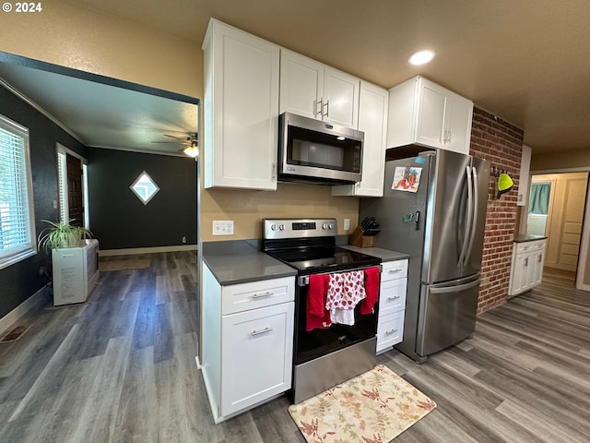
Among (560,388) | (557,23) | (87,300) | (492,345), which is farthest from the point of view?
(87,300)

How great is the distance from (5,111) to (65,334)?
2.37 m

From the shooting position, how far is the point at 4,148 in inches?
100

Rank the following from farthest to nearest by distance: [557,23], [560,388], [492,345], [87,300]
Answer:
1. [87,300]
2. [492,345]
3. [560,388]
4. [557,23]

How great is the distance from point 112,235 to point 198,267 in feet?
15.9

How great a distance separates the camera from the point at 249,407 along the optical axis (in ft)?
5.13

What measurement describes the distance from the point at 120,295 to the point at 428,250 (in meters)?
3.91

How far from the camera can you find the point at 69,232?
3.16 meters

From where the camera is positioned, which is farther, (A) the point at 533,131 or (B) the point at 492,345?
(A) the point at 533,131

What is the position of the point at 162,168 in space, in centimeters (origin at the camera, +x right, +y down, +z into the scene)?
(-323, -129, 588)

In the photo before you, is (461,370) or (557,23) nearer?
(557,23)

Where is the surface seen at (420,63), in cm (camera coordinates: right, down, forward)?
(98, -123, 188)

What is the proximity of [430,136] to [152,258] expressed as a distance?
5744 mm

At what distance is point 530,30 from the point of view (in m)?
1.47

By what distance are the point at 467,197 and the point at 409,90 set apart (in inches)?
42.1

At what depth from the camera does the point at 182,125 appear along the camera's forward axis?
376cm

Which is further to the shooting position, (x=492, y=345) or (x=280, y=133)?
(x=492, y=345)

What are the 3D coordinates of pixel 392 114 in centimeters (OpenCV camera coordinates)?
(92, -100, 227)

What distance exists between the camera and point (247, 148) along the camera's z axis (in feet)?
5.43

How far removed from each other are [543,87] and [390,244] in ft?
6.32

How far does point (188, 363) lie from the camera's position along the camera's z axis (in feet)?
6.72

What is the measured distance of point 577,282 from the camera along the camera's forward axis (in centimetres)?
425

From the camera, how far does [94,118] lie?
11.6 feet
